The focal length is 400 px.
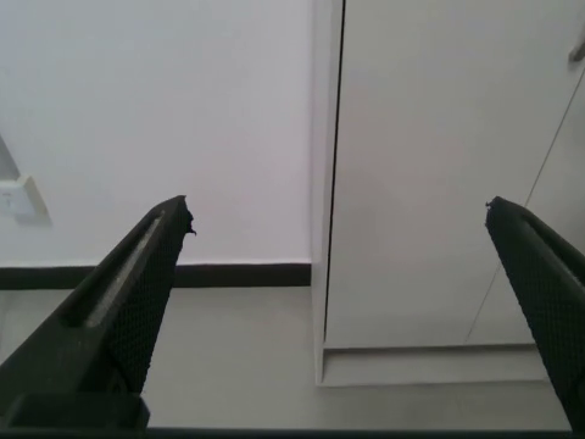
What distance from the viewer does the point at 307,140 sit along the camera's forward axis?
69.8cm

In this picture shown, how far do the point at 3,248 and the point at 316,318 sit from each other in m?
0.680

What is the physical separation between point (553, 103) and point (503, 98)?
0.186 feet

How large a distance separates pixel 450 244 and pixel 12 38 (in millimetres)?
710

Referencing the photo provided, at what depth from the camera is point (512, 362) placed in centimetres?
77.3

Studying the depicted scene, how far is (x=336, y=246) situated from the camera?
20.10 inches

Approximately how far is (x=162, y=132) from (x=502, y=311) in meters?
0.644

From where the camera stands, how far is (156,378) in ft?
2.490

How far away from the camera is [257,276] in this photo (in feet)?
2.937

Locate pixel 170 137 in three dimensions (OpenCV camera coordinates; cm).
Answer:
(-21.5, -14.4, 70.5)

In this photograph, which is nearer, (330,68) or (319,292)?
(330,68)

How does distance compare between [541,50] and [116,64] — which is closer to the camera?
[541,50]

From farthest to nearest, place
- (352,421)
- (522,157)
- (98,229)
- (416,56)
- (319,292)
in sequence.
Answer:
1. (98,229)
2. (352,421)
3. (319,292)
4. (522,157)
5. (416,56)

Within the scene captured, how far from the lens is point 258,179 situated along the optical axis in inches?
29.80

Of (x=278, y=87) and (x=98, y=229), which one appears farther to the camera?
(x=98, y=229)

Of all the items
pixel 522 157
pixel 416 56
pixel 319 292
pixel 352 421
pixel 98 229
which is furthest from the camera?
pixel 98 229

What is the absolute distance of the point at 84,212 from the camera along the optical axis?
797 millimetres

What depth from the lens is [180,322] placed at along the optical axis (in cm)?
84.4

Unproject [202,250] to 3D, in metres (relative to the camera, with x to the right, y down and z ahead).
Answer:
(-0.193, 0.067, 0.859)

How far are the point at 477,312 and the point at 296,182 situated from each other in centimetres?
38.9

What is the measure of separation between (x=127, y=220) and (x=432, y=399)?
688mm

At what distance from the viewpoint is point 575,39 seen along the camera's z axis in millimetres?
361

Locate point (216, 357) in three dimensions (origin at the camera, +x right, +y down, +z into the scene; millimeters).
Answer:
(-152, 276, 789)
